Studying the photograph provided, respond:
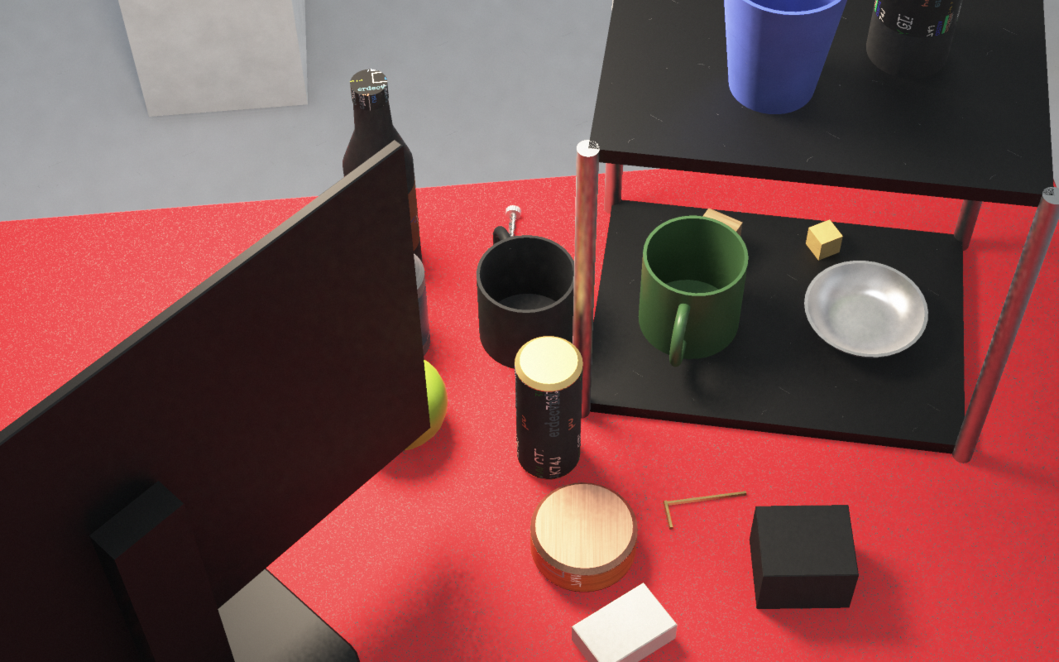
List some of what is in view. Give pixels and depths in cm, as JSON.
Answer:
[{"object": "bolt", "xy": [512, 216], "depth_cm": 156.1}, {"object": "mug", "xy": [523, 286], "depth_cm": 150.4}]

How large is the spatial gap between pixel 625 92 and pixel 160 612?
19.18 inches

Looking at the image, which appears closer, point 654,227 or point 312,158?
point 654,227

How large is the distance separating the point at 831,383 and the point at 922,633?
0.771ft

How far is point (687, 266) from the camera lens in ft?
4.883

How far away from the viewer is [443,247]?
155.2 centimetres

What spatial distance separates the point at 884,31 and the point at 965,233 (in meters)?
0.372

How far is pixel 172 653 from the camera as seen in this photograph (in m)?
1.154

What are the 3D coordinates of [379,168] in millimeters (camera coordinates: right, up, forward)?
(-95, 103, 1062)

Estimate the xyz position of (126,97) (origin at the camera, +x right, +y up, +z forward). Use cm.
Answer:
(-71.3, 41.4, 298.3)

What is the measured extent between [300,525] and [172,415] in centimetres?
23.2

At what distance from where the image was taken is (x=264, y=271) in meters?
1.030

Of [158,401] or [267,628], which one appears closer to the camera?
[158,401]

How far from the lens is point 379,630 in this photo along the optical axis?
1.313 metres

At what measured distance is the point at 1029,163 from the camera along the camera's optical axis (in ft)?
3.842

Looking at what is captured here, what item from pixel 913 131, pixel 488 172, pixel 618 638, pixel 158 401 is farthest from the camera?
pixel 488 172

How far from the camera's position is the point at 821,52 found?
115.9 centimetres

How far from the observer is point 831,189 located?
1.592 meters
